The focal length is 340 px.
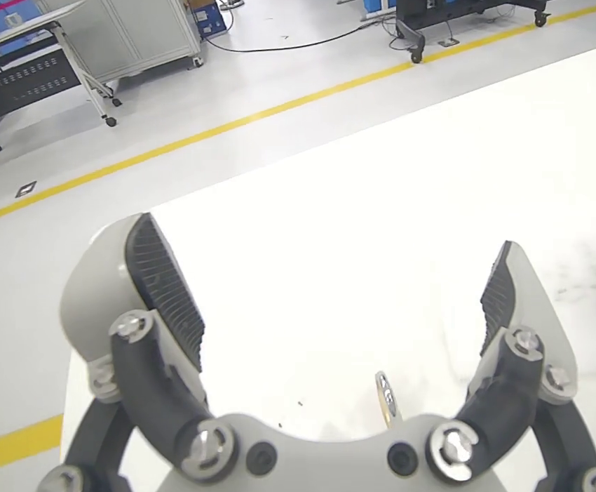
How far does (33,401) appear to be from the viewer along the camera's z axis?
124.6 centimetres

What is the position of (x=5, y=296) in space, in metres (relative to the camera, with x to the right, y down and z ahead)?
(-1.337, 0.231, 1.629)

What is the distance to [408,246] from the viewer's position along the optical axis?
0.366 meters

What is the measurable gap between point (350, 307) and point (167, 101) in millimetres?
2672

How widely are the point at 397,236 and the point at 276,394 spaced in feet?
0.681

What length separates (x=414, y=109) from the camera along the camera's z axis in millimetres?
1714

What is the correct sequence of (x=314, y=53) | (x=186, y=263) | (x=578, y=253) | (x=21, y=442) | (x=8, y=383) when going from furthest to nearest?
(x=314, y=53) → (x=8, y=383) → (x=21, y=442) → (x=186, y=263) → (x=578, y=253)

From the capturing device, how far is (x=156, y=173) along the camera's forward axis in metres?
1.954

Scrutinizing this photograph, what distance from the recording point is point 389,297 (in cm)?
33.6

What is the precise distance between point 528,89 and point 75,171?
2478 mm

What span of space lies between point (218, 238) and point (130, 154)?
80.54 inches

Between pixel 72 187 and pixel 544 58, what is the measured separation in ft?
9.558

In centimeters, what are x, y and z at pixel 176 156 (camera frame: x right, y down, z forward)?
(-70.8, -52.0, 200.7)

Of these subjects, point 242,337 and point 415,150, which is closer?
point 242,337

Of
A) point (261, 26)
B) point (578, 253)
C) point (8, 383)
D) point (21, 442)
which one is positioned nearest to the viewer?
point (578, 253)

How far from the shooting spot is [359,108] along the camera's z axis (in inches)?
73.45

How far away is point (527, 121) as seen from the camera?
44.1 cm

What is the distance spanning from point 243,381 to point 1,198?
2.697 meters

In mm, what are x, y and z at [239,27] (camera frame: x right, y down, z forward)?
(-613, -2244, 3367)

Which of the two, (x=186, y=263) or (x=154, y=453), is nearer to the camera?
(x=154, y=453)

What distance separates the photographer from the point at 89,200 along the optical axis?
6.393 ft

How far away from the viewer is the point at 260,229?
437mm

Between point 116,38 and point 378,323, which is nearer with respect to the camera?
point 378,323
